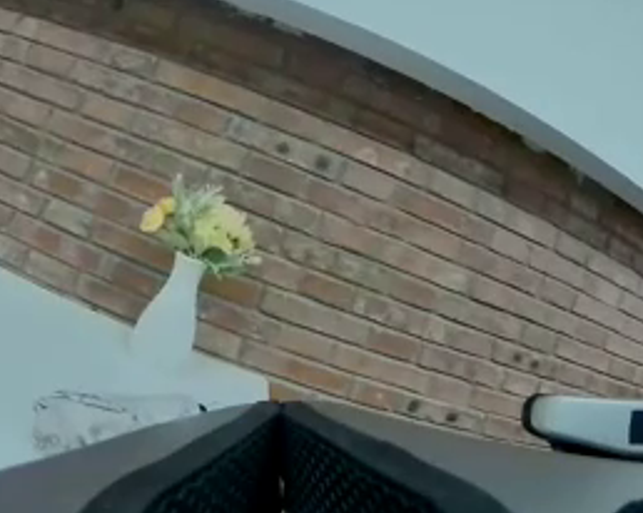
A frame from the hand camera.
Is the surface at 203,232 farther from the camera than the surface at 342,372, or is it the other way around?
the surface at 342,372
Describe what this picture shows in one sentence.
A tilted wrist-camera view shows a white vase of yellow flowers on a white surface against a brick wall, with dark gripper parts along the bottom edge.
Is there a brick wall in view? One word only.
Yes
Work out which of the point seen at 100,417 and the surface at 320,135 is closer to the camera.
the point seen at 100,417
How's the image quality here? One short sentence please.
The image is a bit soft and low in detail, with muted colours.
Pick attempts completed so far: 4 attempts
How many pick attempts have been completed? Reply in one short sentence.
4 attempts have been completed so far.
